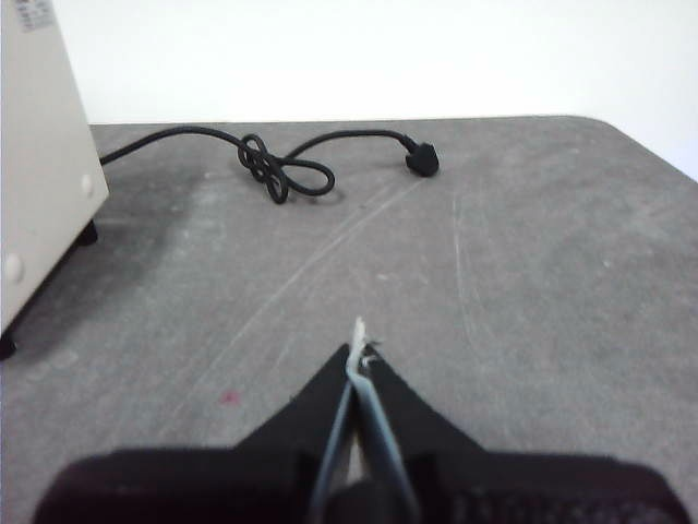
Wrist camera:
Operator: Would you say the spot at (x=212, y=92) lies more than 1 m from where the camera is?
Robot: nope
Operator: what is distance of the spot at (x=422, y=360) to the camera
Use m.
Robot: Maybe 0.32 m.
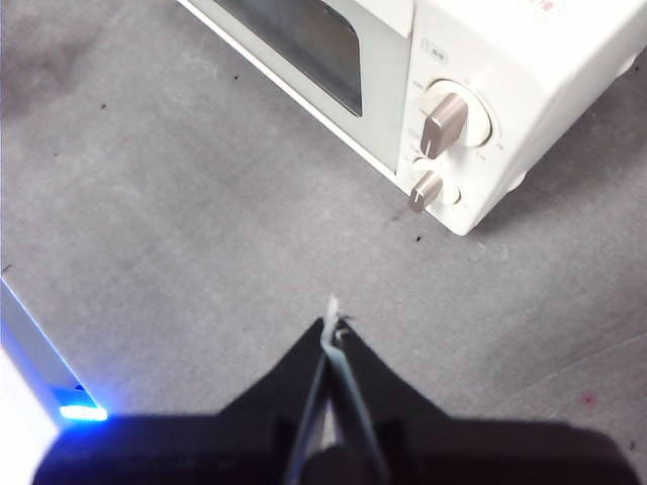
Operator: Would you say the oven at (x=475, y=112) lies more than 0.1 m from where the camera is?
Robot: yep
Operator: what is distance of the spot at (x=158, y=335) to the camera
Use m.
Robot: Maybe 0.35 m.
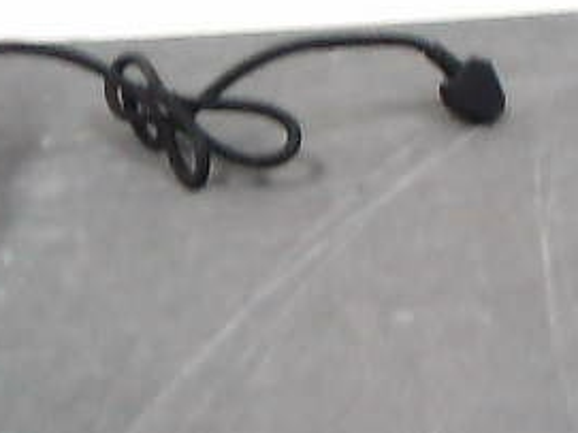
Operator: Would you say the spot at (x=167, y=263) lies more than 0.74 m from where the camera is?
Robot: nope
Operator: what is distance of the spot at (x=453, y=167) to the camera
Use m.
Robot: Maybe 0.52 m.
